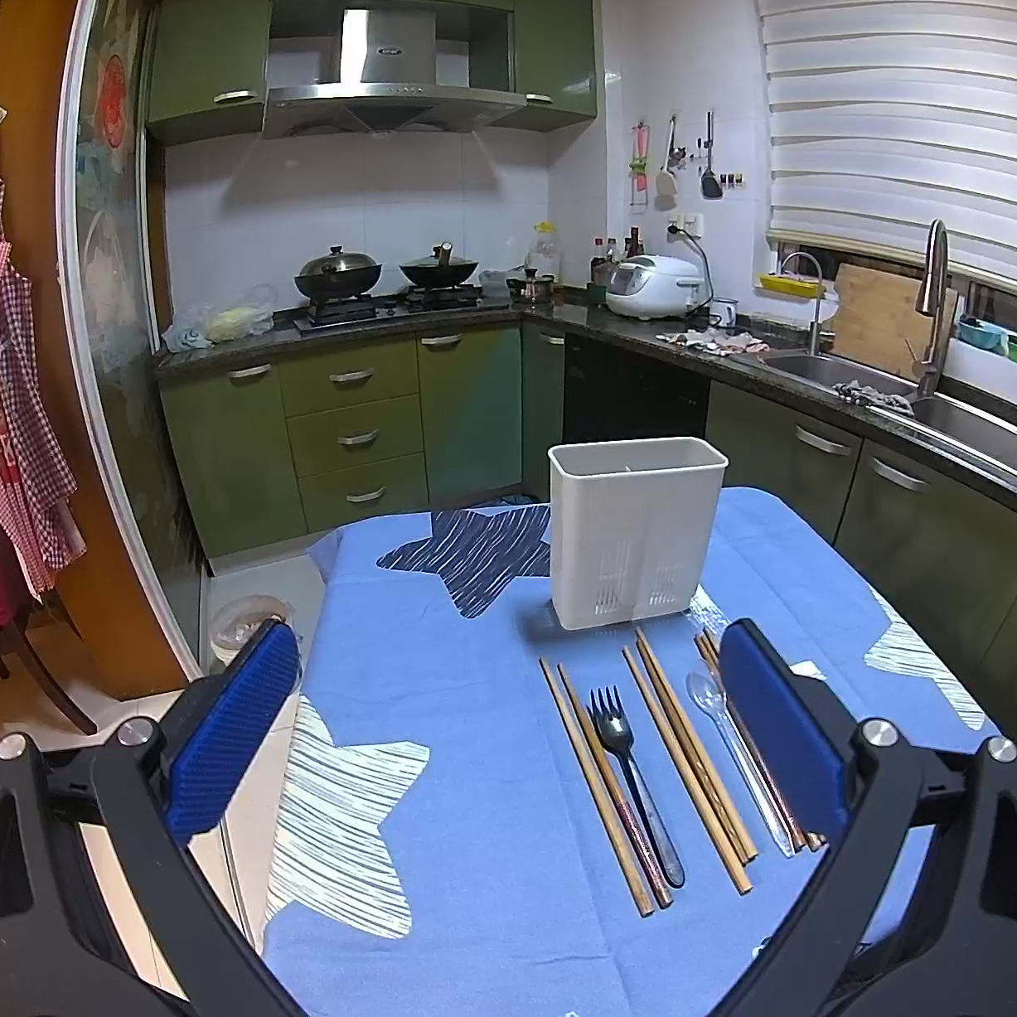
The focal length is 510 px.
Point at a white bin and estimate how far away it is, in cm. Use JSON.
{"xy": [633, 506], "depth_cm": 38.9}
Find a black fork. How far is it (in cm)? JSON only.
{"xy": [605, 704], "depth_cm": 36.6}
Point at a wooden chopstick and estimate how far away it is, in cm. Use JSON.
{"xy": [569, 723], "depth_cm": 35.1}
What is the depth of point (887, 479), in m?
0.731
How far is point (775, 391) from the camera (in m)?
0.924
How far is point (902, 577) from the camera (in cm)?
72.5
